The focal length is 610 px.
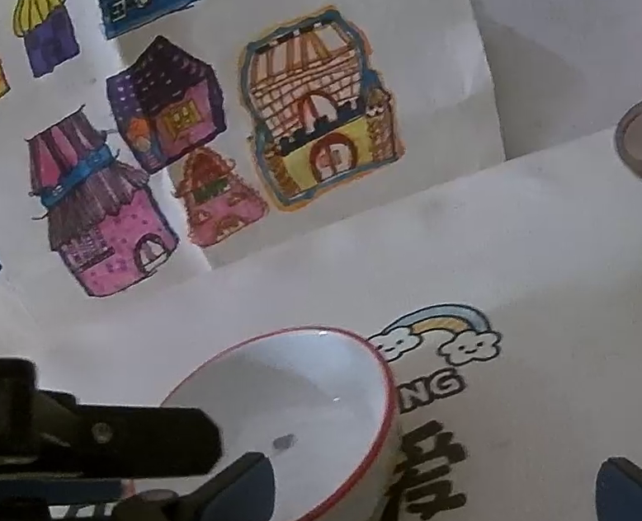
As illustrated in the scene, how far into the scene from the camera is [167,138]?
34.2 centimetres

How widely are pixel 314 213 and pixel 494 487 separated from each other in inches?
8.90

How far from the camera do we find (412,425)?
0.679 ft

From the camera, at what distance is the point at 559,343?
0.212m

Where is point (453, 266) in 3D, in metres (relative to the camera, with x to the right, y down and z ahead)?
(0.062, 0.003, 0.282)

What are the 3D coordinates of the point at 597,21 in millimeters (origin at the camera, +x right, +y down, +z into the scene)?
(163, -153, 330)

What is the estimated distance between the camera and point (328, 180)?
0.360m

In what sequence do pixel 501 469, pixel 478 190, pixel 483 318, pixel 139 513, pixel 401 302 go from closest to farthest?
1. pixel 139 513
2. pixel 501 469
3. pixel 483 318
4. pixel 401 302
5. pixel 478 190

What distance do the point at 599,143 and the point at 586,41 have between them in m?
0.067

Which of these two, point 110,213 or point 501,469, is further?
point 110,213

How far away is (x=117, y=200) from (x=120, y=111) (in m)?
0.056

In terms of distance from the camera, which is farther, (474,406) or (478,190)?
(478,190)

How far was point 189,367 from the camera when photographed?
0.968ft

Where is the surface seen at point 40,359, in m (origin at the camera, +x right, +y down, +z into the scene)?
(-0.186, 0.059, 0.368)

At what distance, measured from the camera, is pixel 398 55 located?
1.098ft

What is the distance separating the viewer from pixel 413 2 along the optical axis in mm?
322

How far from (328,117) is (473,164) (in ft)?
0.302

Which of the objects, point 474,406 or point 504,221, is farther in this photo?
point 504,221

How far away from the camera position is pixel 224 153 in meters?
0.352

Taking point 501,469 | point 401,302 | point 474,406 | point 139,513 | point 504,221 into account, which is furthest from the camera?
point 504,221

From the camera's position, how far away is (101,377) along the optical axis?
31.9 cm

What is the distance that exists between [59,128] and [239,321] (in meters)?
0.161
